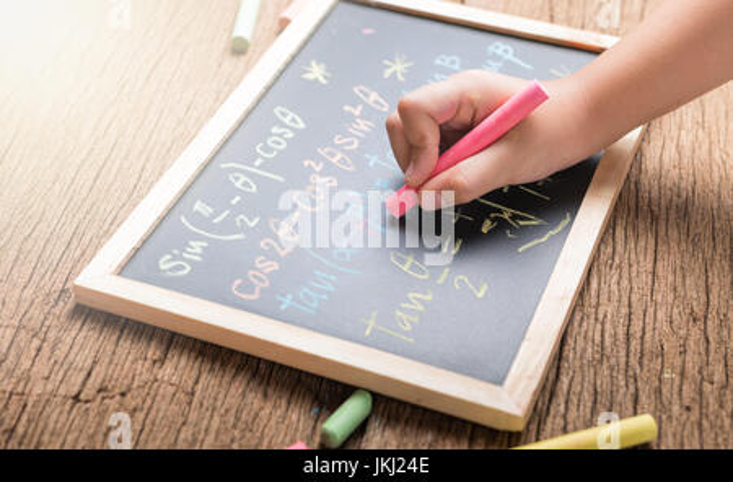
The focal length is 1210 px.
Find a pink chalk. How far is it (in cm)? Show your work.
Location: (476, 140)
Edge pixels: (390, 210), (543, 88)
Size in pixels = sqrt((543 - 390)**2 + (210 - 88)**2) = 196 px
Actual size ~ 8.5 cm
Distance from the camera = focal length * actual size / size in pixels = 1210 * 8.5 / 196 = 52.5 cm
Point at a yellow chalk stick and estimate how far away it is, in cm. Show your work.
Location: (603, 435)
Edge pixels: (517, 448), (655, 427)
Size in pixels = sqrt((655 - 517)**2 + (448 - 427)**2) = 140 px
Actual size ~ 5.3 cm
Distance from the camera = focal length * actual size / size in pixels = 1210 * 5.3 / 140 = 45.8 cm
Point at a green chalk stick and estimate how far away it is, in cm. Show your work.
Location: (346, 419)
Edge pixels: (324, 445), (368, 393)
Size in pixels = sqrt((368 - 324)**2 + (445 - 393)**2) = 68 px
Actual size ~ 2.6 cm
Distance from the camera = focal length * actual size / size in pixels = 1210 * 2.6 / 68 = 46.3 cm
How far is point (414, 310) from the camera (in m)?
0.487
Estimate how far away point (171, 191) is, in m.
0.527
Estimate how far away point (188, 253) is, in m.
0.505
